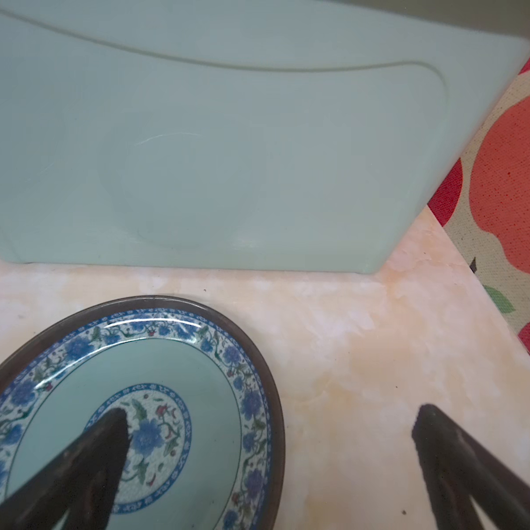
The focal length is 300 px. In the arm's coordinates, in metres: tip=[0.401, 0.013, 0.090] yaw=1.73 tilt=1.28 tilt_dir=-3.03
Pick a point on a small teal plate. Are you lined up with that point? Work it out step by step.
Small teal plate: at (153, 356)
Spot straight below the gripper: (247, 476)
Gap right in the picture: about -0.059 m
Gap up in the picture: about 0.057 m
Picture right, in the arm's axes = (cos(yaw), sin(yaw)) = (cos(1.73), sin(1.73)) = (-0.159, 0.987)
Picture up, in the arm's axes = (-sin(yaw), cos(yaw)) = (-0.987, -0.159)
Move = gap right * picture right + gap up * picture up = -0.059 * (-0.159, 0.987) + 0.057 * (-0.987, -0.159) = (-0.047, -0.067) m
Target = tip + move = (0.401, 0.013) + (-0.047, -0.067) = (0.354, -0.054) m
Length of the move = sqrt((-0.047)^2 + (-0.067)^2) = 0.082 m
Lined up (within 0.02 m)? 0.082 >= 0.02, so no
